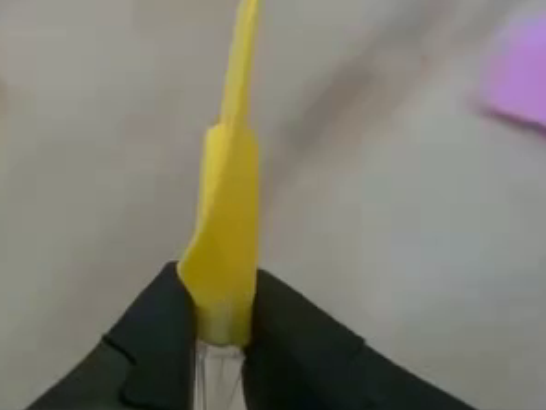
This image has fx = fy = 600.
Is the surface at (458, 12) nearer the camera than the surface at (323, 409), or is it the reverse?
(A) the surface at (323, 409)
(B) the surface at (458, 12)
A
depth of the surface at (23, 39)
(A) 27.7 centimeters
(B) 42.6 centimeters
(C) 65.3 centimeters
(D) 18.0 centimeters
D
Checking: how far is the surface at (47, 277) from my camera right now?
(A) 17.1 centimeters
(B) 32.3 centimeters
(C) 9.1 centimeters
A
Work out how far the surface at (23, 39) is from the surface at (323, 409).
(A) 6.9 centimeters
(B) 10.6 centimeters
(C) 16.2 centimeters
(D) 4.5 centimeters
C
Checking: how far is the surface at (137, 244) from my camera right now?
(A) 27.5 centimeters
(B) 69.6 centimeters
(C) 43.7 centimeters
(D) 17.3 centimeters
D
